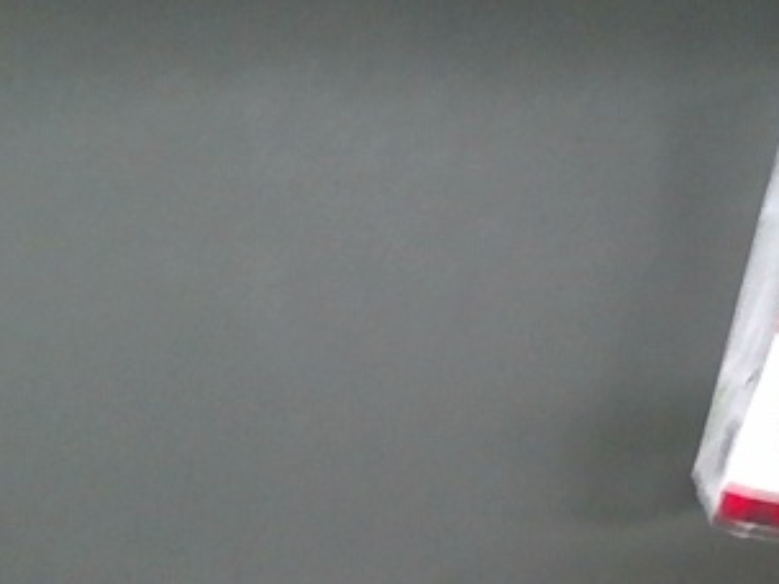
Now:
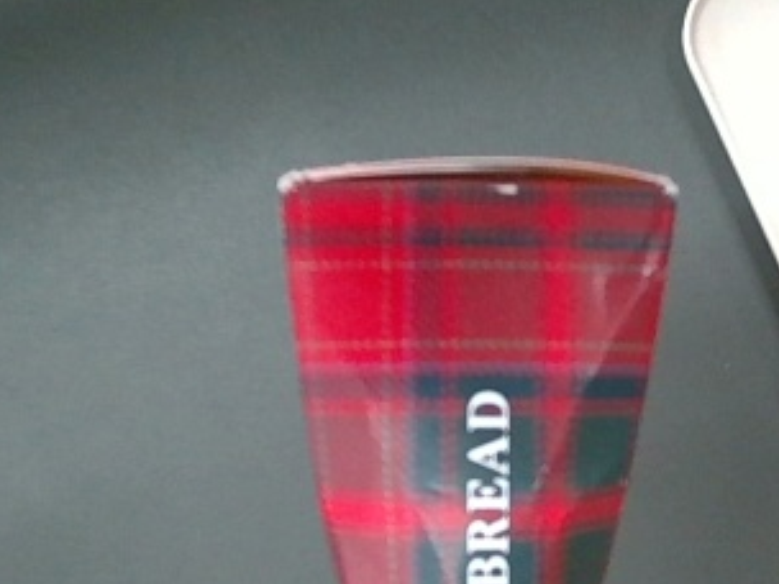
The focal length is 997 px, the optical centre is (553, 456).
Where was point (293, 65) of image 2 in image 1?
[656, 11]
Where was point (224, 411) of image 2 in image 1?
[470, 309]
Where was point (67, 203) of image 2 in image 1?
[403, 70]
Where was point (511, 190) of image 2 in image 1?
moved
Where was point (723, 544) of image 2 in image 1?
out of view
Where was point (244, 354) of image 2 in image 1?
[509, 263]
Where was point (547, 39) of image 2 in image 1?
out of view
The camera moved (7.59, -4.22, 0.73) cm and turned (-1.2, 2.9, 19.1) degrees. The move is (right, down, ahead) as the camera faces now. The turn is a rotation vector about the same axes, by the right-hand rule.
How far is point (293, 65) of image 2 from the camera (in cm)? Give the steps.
In image 1: (656, 11)
Lens distortion: small
Corrected for the turn = (656, 11) rotated by (1.2, -2.9, -19.1) degrees = (451, -15)
Parallax in x = 451 - 293 = 158 px
Pixels from centre = 451 - 553 = -102 px
Depth = (focal length * move right - pixels from centre * move ahead) / parallax = (997 * 7.59 - (-102) * 0.73) / 158 = (7567.23 - (-74.46)) / 158 = 7641.69 / 158 = 48.4 cm
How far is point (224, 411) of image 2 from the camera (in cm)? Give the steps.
In image 1: (470, 309)
Lens distortion: small
Corrected for the turn = (470, 309) rotated by (1.2, -2.9, -19.1) degrees = (372, 331)
Parallax in x = 372 - 224 = 148 px
Pixels from centre = 372 - 553 = -181 px
Depth = (focal length * move right - pixels from centre * move ahead) / parallax = (997 * 7.59 - (-181) * 0.73) / 148 = (7567.23 - (-132.13)) / 148 = 7699.36 / 148 = 52.0 cm
